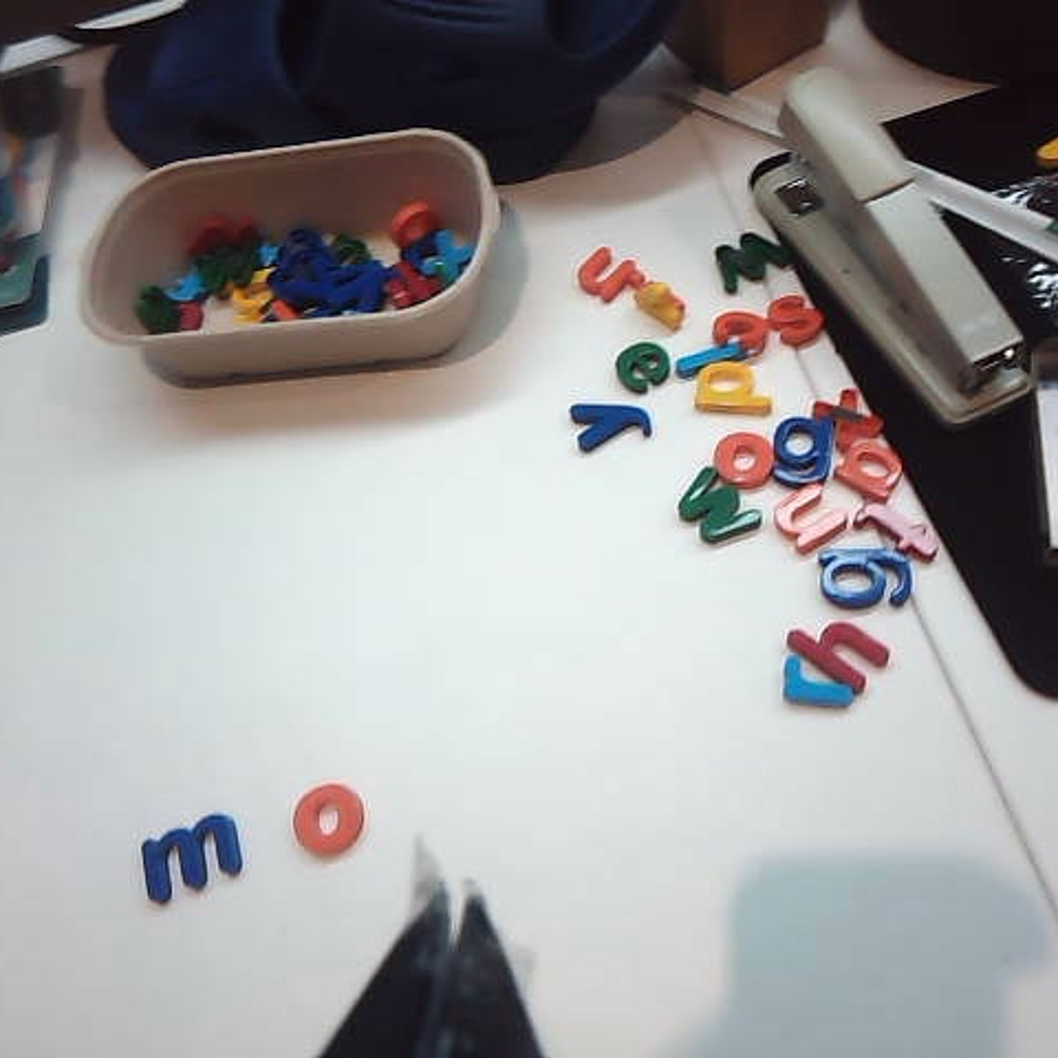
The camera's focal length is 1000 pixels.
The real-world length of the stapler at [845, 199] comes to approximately 15.2 cm.
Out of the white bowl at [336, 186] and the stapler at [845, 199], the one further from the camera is the white bowl.
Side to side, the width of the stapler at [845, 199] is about 5.2 cm.
